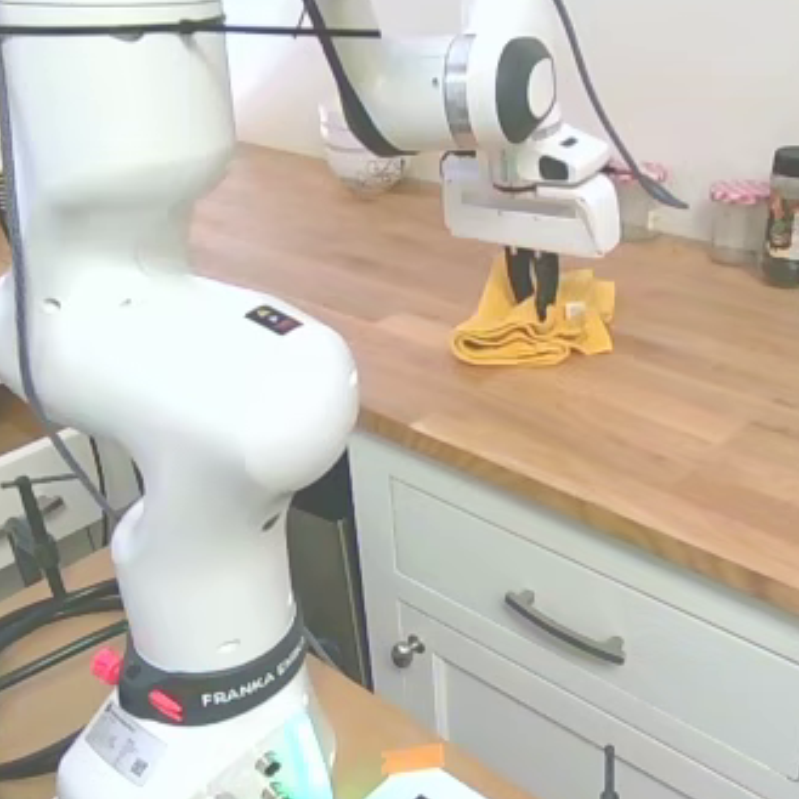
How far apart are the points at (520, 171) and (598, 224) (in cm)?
9.0
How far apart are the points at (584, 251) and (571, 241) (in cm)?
1.6
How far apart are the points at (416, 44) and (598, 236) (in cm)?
24.1
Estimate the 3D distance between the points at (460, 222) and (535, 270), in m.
0.098
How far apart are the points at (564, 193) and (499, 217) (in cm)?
9.7
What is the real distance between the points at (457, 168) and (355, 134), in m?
0.169
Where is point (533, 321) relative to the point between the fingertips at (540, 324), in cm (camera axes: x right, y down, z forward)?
-0.8, -0.2, -0.7
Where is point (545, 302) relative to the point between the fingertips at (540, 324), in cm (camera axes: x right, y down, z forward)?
0.3, -1.9, -3.1
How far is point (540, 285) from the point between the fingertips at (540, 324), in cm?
5.8
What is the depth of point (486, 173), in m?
0.929
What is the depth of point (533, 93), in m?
0.803
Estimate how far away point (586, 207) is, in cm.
90.2
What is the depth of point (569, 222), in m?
0.930
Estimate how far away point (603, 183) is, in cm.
91.3
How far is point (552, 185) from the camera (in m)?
0.902
